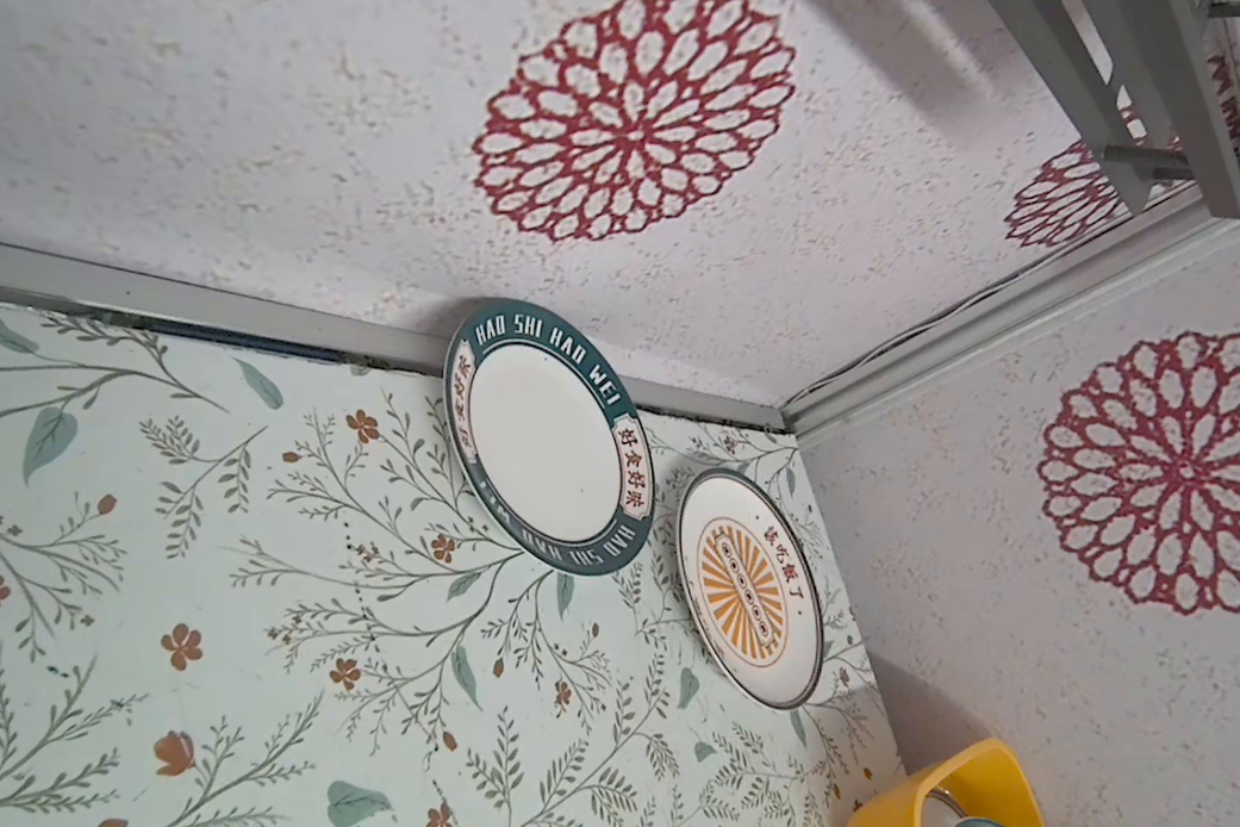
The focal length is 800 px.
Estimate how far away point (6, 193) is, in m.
0.343
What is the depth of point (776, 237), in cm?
55.0
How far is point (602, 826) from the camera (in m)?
0.450
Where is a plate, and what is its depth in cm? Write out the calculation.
Position in the image: (547, 427)
Opposite edges: (475, 310), (622, 565)
Apparent size = √((622 − 475)² + (565 − 310)²) = 294 px
Real size ≈ 18.1 cm
Distance from the camera = focal length × real size / apparent size = 800 × 18.1 / 294 = 49.3 cm
